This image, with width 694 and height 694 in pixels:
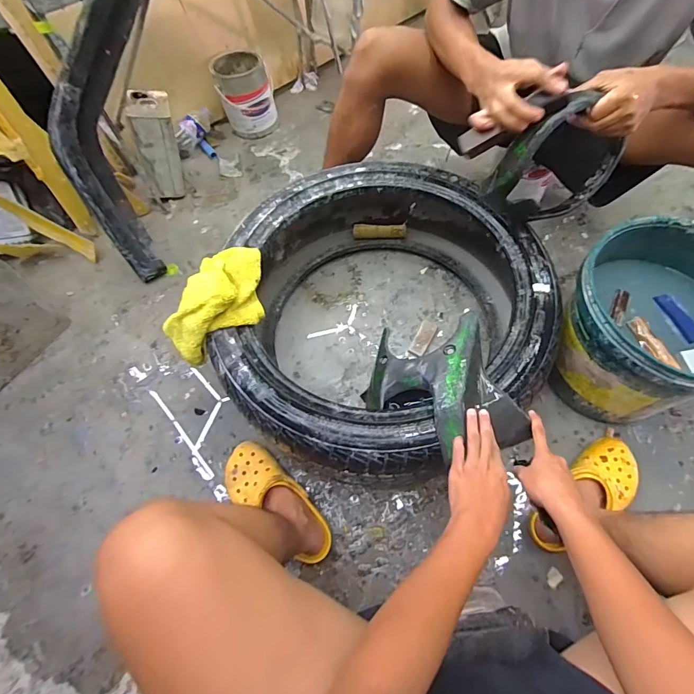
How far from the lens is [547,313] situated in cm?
68.2

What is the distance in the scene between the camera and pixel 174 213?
4.060ft

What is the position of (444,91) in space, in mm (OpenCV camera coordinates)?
(213, -555, 807)

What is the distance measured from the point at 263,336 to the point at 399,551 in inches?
21.16

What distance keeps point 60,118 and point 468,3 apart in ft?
2.738

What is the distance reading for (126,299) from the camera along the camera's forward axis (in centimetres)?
111.2

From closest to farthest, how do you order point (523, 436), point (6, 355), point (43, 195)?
1. point (523, 436)
2. point (6, 355)
3. point (43, 195)

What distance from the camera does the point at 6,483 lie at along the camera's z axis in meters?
0.898

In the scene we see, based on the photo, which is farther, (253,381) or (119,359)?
(119,359)

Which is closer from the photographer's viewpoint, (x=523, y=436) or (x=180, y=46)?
(x=523, y=436)

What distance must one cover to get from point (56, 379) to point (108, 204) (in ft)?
1.468

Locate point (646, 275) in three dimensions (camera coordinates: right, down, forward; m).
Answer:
(0.582, -0.141, 0.723)

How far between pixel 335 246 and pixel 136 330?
55.6 centimetres

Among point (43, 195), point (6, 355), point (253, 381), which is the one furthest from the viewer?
point (43, 195)

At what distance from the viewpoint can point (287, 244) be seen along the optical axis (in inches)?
41.51

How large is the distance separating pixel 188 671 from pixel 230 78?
140.3cm

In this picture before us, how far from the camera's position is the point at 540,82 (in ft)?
1.757

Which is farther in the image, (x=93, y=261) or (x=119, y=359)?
(x=93, y=261)

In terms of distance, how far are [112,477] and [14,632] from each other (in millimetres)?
277

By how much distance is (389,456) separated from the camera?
24.17 inches

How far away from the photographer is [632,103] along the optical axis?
534mm

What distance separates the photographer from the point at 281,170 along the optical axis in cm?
126.5

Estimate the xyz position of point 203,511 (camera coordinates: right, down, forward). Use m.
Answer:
(-0.139, 0.159, 0.412)
